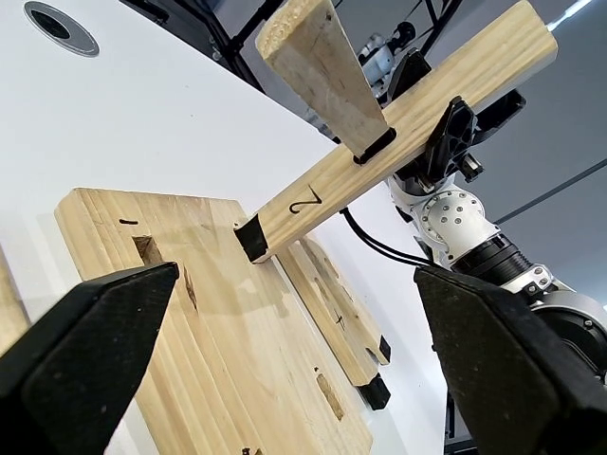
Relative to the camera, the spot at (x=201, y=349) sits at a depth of 16 centimeters.
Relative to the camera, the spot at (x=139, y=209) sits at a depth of 18 centimeters.
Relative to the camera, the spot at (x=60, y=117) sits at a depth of 21 centimeters.
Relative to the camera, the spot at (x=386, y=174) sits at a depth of 20 centimeters.
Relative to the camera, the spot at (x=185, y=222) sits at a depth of 20 centimeters.
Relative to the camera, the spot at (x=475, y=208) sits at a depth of 31 centimeters.
